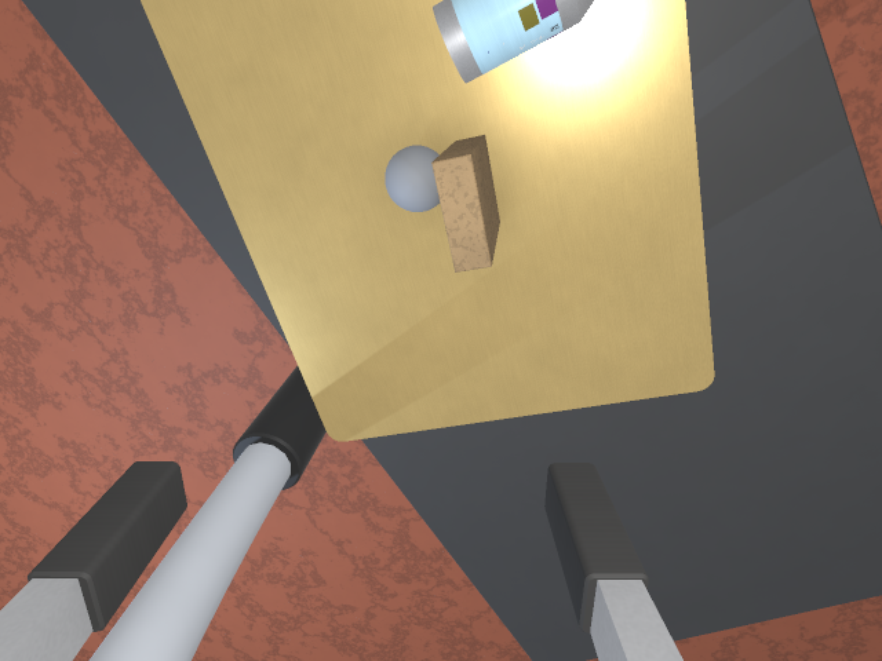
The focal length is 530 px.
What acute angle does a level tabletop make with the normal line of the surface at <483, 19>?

87 degrees

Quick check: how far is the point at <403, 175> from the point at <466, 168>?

3.9in

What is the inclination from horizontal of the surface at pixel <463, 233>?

0 degrees

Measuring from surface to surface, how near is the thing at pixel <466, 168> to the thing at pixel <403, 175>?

0.3in

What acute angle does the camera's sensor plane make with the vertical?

63 degrees

